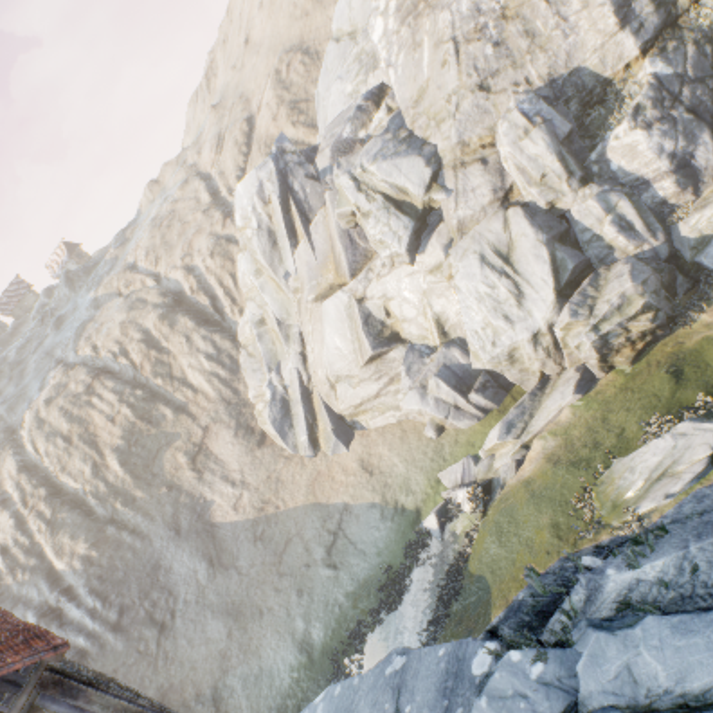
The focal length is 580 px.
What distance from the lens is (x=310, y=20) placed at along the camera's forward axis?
50373 mm

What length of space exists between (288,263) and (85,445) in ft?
69.2

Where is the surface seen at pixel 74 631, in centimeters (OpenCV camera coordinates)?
(-1592, 1551, 3038)

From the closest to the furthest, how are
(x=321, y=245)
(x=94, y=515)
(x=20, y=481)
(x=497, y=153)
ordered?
(x=497, y=153)
(x=321, y=245)
(x=94, y=515)
(x=20, y=481)

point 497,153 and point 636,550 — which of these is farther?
point 497,153

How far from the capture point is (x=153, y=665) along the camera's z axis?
89.7ft

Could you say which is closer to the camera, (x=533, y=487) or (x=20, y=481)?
(x=533, y=487)

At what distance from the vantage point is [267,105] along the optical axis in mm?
48917

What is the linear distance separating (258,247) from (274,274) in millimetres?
1928

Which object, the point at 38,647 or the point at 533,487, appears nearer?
the point at 38,647

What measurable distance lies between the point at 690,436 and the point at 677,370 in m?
3.31

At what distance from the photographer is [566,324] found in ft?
66.5

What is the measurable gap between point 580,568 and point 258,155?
45.2 meters

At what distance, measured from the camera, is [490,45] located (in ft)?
80.5

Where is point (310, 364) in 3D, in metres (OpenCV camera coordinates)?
(-2.56, 0.63, 32.11)

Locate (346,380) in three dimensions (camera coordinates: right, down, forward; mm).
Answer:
(-536, 1433, 30189)

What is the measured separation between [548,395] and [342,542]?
37.4 ft

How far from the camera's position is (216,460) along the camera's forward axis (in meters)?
35.1

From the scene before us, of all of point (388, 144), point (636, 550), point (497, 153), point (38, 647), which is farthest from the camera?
point (388, 144)

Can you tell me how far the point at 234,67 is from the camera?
64.5m

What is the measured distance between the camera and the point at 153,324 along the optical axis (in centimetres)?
4449

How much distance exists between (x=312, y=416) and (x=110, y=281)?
35.8 metres

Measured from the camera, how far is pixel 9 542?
38.3 m
